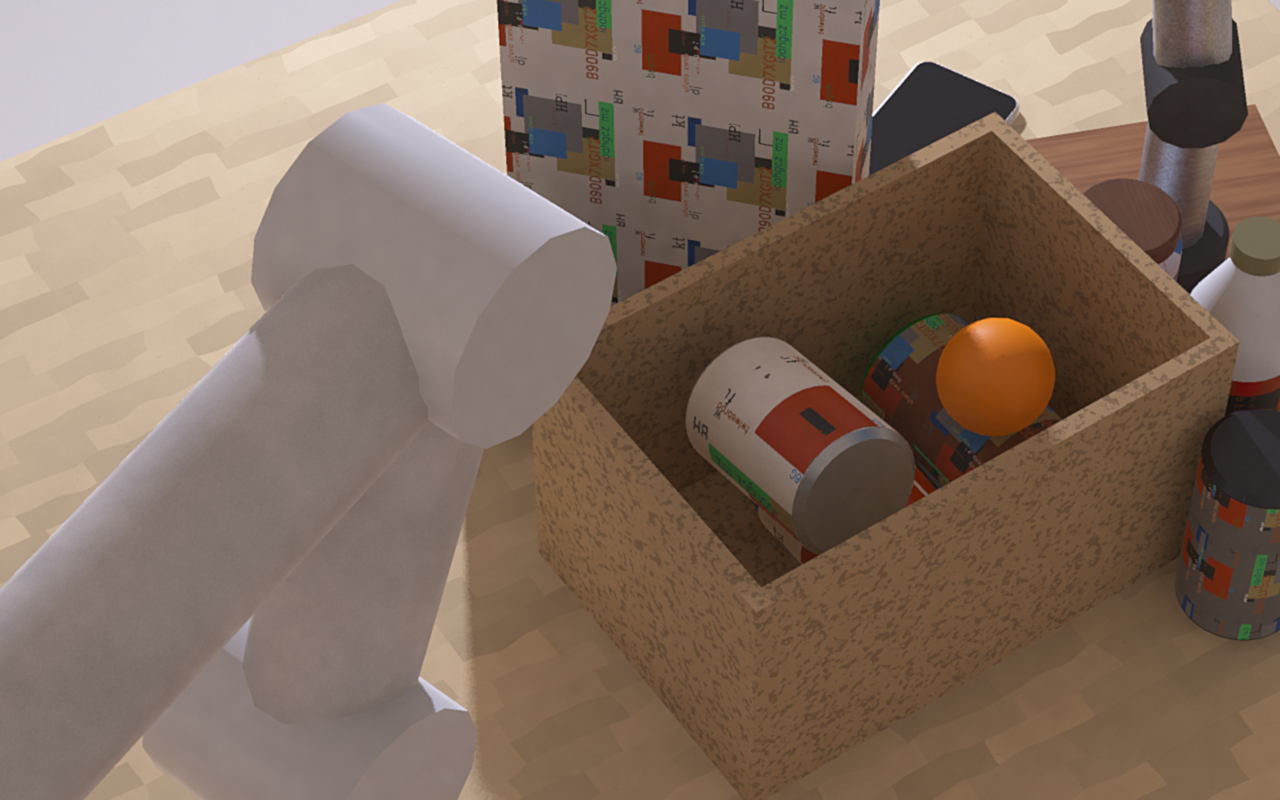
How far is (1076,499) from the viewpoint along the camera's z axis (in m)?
1.62

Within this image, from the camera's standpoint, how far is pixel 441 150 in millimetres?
1301

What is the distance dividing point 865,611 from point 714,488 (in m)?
0.22

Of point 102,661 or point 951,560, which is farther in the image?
point 951,560

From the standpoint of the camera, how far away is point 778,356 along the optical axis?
1638 millimetres

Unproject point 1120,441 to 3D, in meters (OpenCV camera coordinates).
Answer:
(0.243, 0.021, 1.608)

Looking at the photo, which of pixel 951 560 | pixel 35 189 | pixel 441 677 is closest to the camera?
pixel 951 560

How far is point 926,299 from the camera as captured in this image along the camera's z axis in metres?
1.78

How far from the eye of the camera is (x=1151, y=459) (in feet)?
5.38

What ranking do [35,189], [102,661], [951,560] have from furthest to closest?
[35,189]
[951,560]
[102,661]

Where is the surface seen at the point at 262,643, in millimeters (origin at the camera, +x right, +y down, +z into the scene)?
(-164, 106, 1384)

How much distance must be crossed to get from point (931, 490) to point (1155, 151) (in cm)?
25.7

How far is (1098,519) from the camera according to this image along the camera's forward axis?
5.416 feet

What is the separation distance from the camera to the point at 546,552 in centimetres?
173.2

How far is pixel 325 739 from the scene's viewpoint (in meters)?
1.38

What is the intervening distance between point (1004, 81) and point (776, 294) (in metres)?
0.35

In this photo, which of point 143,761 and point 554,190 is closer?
point 143,761

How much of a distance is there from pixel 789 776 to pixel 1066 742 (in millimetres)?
148

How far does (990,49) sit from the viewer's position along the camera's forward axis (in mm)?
1996

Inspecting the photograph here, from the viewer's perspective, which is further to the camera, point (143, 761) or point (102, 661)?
point (143, 761)

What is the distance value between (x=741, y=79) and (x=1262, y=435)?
32.8 centimetres

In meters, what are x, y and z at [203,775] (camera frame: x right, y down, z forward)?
(-0.194, 0.167, 1.412)

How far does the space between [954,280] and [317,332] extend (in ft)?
2.01
